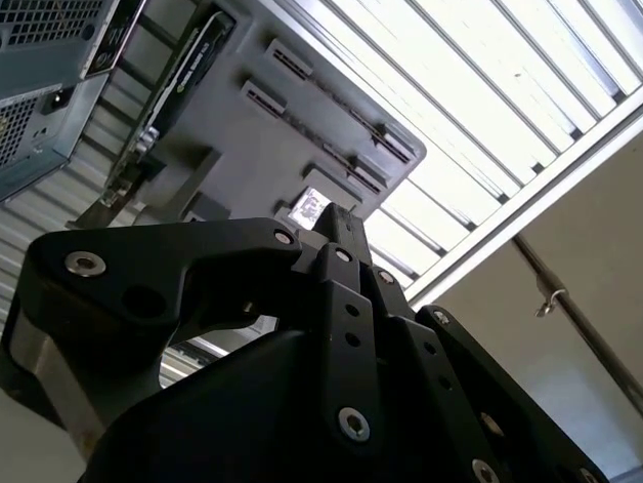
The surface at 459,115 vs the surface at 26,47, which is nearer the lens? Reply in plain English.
The surface at 26,47 is nearer.

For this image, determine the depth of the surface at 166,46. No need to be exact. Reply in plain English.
Looks like 32 centimetres.

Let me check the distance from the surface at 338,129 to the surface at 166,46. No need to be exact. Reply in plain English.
Just about 15 centimetres.

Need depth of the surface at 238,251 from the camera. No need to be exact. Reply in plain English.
That's 10 centimetres.

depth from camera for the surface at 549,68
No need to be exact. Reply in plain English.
I'd estimate 32 centimetres.

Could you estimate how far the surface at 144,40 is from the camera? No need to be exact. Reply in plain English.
I'd say 32 centimetres.

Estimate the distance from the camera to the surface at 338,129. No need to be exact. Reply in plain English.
Approximately 34 centimetres.

